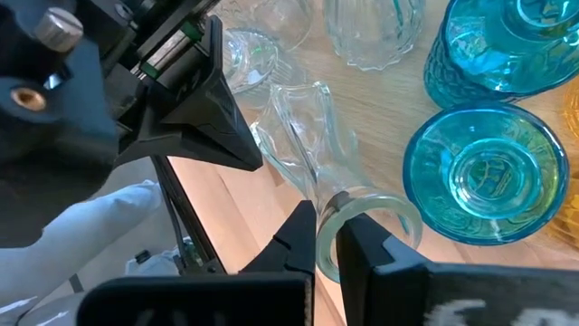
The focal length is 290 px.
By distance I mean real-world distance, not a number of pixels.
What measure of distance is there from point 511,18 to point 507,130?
45 millimetres

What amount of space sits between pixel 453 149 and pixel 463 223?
1.35 inches

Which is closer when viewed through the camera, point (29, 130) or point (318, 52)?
point (29, 130)

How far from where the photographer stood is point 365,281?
62 mm

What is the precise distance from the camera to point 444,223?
140 mm

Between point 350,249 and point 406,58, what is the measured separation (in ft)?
0.626

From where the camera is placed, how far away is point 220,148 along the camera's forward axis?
0.154 metres

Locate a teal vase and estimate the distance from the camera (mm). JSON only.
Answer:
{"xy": [485, 172], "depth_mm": 129}

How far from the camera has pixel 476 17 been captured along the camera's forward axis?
125 millimetres

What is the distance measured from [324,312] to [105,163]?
0.286 metres

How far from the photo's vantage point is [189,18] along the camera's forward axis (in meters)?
0.106

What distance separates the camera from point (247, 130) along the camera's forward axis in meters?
0.159

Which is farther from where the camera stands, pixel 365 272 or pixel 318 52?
pixel 318 52

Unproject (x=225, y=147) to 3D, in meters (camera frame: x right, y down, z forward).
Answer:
(-0.036, -0.008, 0.152)

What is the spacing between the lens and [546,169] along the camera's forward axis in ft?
0.402

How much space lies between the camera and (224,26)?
268mm

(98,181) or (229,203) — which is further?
(229,203)

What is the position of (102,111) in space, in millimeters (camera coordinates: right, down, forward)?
(-43, -12, 66)
